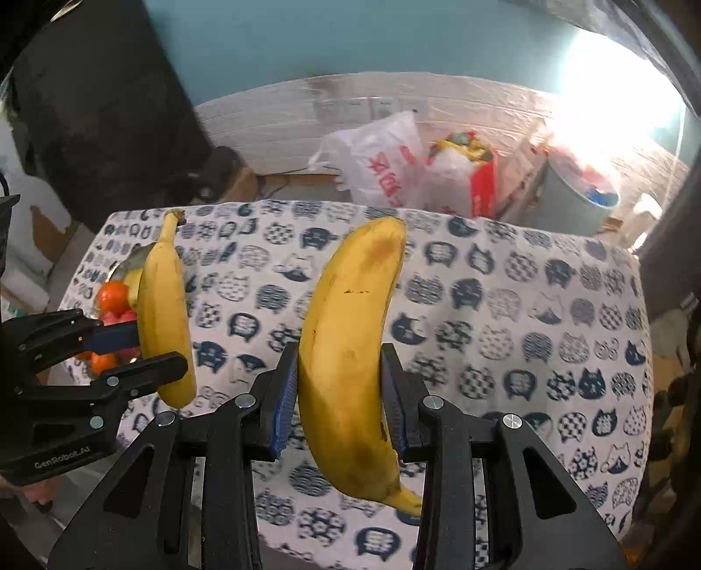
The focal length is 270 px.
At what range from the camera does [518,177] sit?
1.884 ft

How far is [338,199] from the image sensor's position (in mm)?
902

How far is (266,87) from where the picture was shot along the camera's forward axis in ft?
2.198

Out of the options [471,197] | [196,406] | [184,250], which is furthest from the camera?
[471,197]

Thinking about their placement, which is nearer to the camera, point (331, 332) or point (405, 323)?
point (331, 332)

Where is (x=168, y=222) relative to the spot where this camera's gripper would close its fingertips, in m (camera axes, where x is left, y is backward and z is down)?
(0.111, -0.018, -0.077)

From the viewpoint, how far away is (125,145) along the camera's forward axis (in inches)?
22.12

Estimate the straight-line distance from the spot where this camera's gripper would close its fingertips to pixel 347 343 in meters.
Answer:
0.029

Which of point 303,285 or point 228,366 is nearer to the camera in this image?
point 228,366

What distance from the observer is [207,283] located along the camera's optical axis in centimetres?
32.7

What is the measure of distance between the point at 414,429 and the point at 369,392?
0.031 meters

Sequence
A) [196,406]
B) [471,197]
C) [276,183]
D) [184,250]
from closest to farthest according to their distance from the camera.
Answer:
[196,406]
[184,250]
[471,197]
[276,183]

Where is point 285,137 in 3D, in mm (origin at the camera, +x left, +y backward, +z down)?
(188, -832, -511)

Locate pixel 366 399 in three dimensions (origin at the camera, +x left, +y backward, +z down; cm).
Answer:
(-1.1, -9.8, 4.5)

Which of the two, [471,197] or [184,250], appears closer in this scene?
[184,250]

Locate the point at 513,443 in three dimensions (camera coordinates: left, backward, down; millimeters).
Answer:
(-49, -54, 44)

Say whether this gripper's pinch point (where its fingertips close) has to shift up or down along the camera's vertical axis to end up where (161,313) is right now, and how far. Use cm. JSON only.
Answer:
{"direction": "up", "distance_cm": 2.1}

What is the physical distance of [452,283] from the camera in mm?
276

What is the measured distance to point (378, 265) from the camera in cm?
11.7

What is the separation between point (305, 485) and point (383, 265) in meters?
0.214

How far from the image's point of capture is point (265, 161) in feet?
3.115

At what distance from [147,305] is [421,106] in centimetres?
77.7

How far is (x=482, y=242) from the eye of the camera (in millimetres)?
278

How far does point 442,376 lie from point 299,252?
8.56 inches

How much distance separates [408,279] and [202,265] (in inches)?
11.44

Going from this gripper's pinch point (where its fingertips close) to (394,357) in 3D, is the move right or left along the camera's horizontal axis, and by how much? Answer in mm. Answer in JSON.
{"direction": "right", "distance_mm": 21}

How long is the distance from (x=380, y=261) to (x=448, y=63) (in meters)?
0.702
